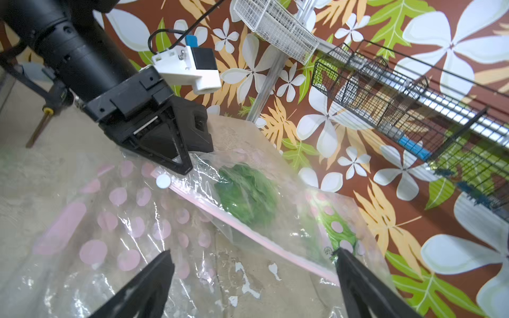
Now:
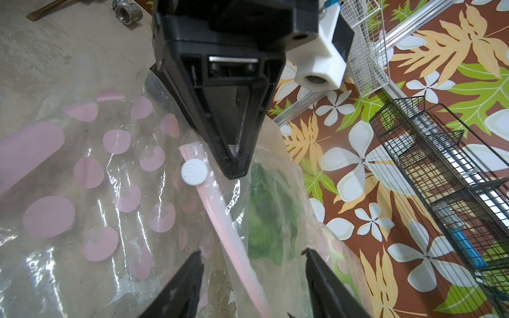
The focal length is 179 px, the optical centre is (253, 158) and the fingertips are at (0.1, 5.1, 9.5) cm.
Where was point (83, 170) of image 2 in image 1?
[103, 220]
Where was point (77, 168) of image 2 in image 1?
[99, 220]
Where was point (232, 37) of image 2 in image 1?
[137, 117]
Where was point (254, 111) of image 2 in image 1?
[175, 135]
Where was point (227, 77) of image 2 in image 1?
[150, 130]
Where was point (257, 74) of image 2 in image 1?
[162, 121]
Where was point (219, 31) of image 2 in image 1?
[130, 120]
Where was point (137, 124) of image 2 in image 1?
[127, 179]
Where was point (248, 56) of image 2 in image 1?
[151, 118]
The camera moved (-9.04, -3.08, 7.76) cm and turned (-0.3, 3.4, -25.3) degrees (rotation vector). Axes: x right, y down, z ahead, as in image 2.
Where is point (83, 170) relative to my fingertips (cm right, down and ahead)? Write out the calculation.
Same point in image 1: (103, 220)
Lens distortion: small, but non-square pixels can throw off triangulation
Depth by eye ≈ 17.8 cm
Right of the camera = (x − centre x) × depth / focal length = (83 − 253) × 17.8 / 179 = -16.9 cm
Down from the camera = (y − centre y) × depth / focal length = (170 − 158) × 17.8 / 179 = 1.2 cm
From the fingertips = (right, down, depth) − fingertips = (-16.9, 1.2, 17.8) − (0.1, 5.1, 9.5) = (-17.0, -3.9, 8.3) cm
Between the fingers? no
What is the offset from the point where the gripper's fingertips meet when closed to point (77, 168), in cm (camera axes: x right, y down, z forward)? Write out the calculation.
Same point in image 1: (99, 220)
Lens distortion: small, but non-square pixels can throw off triangulation
Depth by eye ≈ 17.4 cm
Right of the camera ≈ -17.3 cm
Down from the camera ≈ 0.9 cm
From the fingertips = (right, down, depth) − fingertips = (-17.3, 0.9, 17.4) − (0.1, 5.1, 9.5) = (-17.4, -4.2, 7.9) cm
Between the fingers? no
